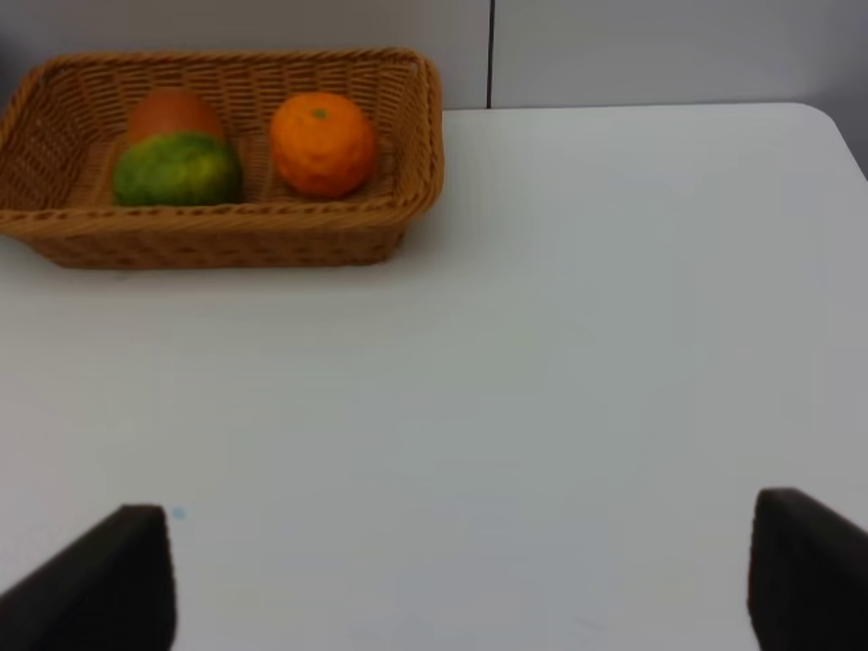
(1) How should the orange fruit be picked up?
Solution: Grip it gently around its sides and lift it straight up, clear of the rim.
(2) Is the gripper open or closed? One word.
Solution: Open
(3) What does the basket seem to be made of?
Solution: Woven wicker or rattan-like material
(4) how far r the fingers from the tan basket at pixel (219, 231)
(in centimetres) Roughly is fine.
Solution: 39 cm
